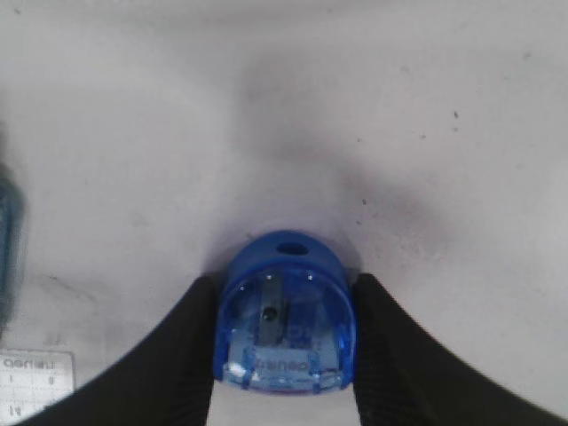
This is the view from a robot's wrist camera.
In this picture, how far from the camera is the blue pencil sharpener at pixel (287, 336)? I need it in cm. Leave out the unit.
10.6
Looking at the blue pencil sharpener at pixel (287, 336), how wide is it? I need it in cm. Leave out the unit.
3.2
